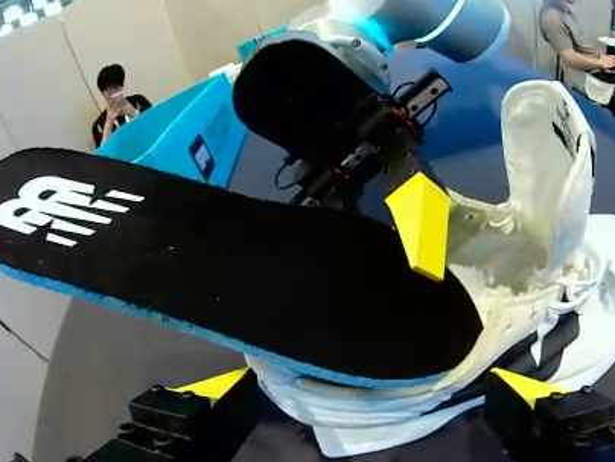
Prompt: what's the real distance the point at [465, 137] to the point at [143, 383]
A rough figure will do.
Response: 0.48 m

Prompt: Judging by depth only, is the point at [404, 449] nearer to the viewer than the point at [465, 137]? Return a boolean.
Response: True

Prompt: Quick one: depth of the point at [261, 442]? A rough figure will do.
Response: 0.20 m

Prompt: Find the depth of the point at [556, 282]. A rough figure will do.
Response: 0.11 m

